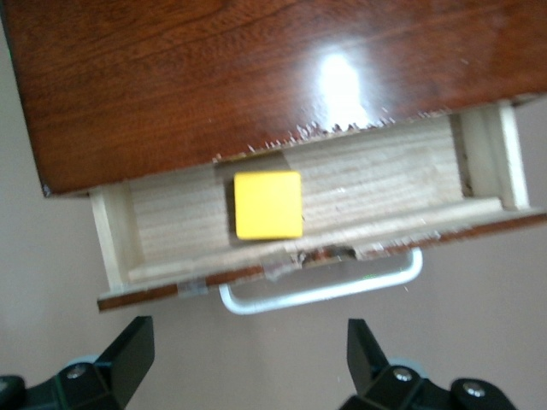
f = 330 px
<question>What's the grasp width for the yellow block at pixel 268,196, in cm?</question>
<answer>Approx. 5.0 centimeters.</answer>
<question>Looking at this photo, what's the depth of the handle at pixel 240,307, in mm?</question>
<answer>Approx. 266 millimeters.</answer>
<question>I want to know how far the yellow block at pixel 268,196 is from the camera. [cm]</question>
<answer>Approx. 24.9 centimeters.</answer>
